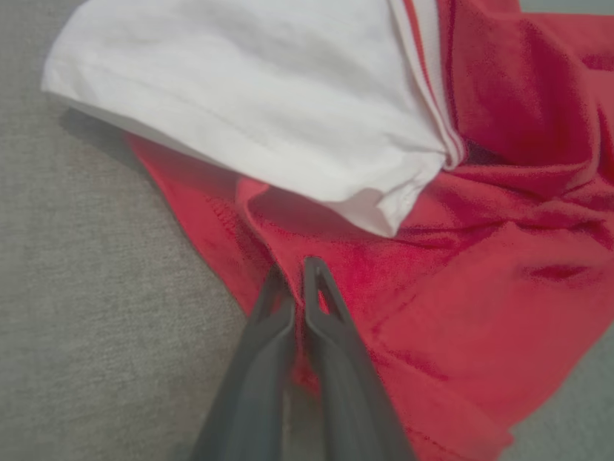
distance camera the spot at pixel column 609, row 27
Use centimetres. 18.1 centimetres
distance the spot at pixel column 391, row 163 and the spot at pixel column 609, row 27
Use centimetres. 16.0 centimetres
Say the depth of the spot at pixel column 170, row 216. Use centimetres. 12.5 centimetres
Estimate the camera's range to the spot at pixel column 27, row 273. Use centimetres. 10.5 centimetres
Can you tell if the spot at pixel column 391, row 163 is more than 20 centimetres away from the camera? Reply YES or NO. NO
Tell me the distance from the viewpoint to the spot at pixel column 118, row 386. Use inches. 3.9 inches
